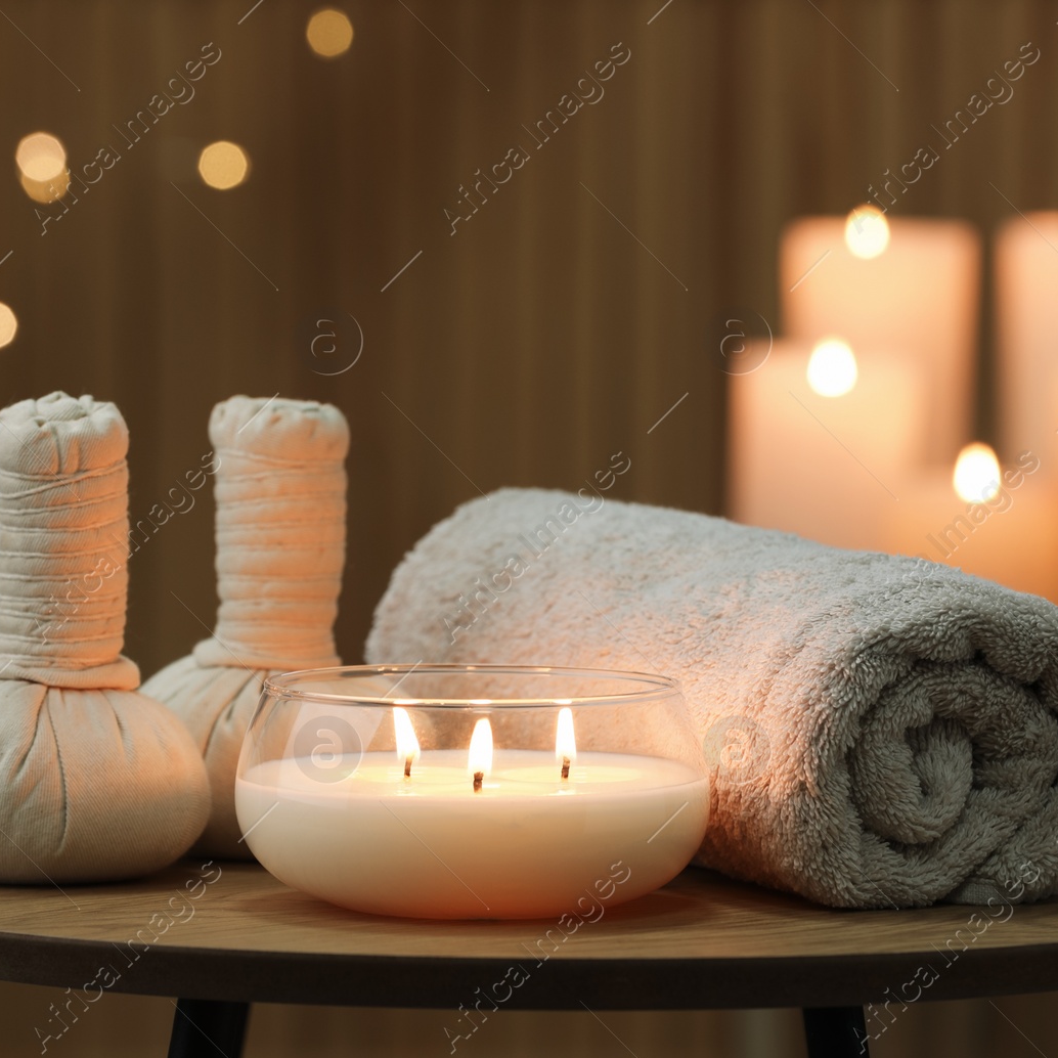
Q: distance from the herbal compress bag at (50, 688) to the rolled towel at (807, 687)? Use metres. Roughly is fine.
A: About 0.25 metres
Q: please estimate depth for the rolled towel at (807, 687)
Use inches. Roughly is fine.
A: About 30 inches
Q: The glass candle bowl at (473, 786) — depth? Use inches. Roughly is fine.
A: About 30 inches
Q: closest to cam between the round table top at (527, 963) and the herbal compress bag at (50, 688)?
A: The round table top
